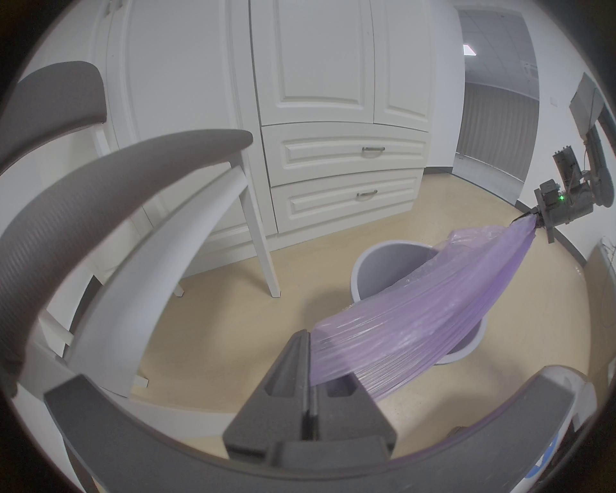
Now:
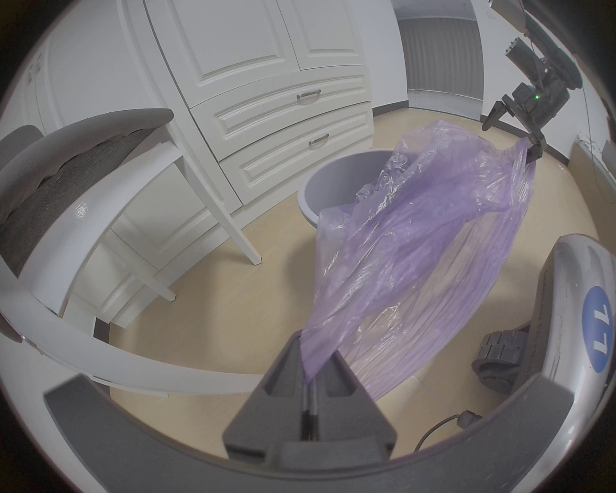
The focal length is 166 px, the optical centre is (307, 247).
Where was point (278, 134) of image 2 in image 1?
[334, 178]
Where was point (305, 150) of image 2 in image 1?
[352, 200]
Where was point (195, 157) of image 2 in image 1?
[251, 175]
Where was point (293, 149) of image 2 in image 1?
[341, 196]
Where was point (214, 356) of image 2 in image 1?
[208, 370]
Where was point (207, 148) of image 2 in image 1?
[265, 171]
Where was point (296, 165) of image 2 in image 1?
[339, 211]
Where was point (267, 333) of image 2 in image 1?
[267, 369]
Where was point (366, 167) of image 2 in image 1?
[411, 256]
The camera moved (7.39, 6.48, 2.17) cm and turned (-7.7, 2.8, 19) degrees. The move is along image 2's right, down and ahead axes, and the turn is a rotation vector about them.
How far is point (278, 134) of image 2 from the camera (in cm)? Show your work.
Match in image 1: (334, 178)
Lens distortion: too large to triangulate
Depth ≈ 51.5 cm
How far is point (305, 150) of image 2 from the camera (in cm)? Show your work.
Match in image 1: (352, 200)
Lens distortion: too large to triangulate
Depth ≈ 61.7 cm
